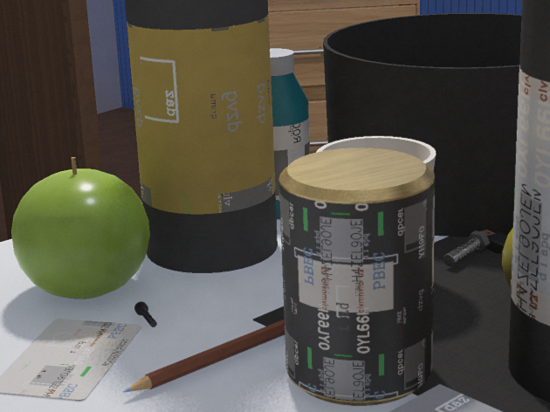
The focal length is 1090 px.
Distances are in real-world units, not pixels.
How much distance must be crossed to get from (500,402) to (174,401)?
159mm

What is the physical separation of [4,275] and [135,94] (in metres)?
0.145

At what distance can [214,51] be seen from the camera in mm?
640

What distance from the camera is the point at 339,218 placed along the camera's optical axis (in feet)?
1.604

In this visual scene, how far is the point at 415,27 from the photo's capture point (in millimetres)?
869

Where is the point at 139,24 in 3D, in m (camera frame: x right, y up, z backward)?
(-0.081, 0.109, -0.648)

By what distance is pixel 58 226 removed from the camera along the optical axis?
0.614 metres

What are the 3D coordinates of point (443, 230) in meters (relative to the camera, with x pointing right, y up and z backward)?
(0.113, -0.016, -0.727)

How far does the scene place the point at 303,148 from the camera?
765 millimetres

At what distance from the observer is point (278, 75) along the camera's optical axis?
74.7 cm

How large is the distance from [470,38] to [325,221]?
42.7 cm

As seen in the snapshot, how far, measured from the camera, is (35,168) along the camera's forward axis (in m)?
2.366

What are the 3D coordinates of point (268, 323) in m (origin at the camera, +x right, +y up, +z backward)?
(-0.004, -0.066, -0.613)

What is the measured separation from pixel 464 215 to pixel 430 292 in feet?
0.673

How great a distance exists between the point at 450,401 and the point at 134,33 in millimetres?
311

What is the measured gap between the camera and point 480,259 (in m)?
0.688

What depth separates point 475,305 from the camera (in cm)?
62.6

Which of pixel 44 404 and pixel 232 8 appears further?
pixel 232 8

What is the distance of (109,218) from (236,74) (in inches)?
4.55
